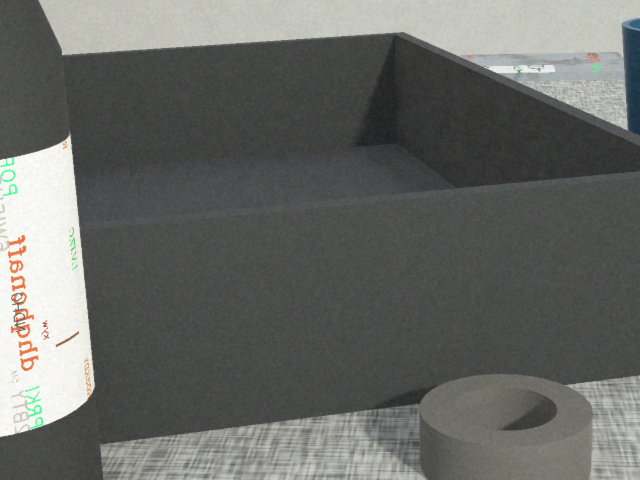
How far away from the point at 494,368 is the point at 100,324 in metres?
0.139

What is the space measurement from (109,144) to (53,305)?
18.09 inches

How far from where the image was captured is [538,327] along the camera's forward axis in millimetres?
441

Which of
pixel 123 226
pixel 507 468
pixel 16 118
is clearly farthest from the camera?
pixel 123 226

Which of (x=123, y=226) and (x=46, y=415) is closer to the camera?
(x=46, y=415)

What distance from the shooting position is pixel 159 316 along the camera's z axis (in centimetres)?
40.9

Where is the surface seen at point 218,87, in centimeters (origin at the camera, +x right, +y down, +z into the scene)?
(-6.4, -9.7, 78.9)

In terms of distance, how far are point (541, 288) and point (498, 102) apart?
0.210 metres

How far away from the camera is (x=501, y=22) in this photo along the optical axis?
3187 millimetres

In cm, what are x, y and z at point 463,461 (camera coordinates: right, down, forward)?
(4.3, 6.6, 37.0)

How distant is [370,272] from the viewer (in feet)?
1.382

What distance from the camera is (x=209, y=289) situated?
0.410 meters

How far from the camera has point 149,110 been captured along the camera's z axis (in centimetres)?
78.4

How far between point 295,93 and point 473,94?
16.9 cm

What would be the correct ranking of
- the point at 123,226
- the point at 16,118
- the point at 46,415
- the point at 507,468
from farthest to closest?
the point at 123,226
the point at 507,468
the point at 46,415
the point at 16,118

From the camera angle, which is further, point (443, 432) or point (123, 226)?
point (123, 226)

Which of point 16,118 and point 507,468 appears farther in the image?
point 507,468

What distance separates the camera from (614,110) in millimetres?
917

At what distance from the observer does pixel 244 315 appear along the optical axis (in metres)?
0.416

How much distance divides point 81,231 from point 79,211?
0.987 ft

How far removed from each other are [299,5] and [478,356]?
9.183ft

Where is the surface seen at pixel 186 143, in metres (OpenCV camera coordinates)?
(-0.085, -0.062, 0.795)

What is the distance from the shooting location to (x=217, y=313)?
41.3 centimetres
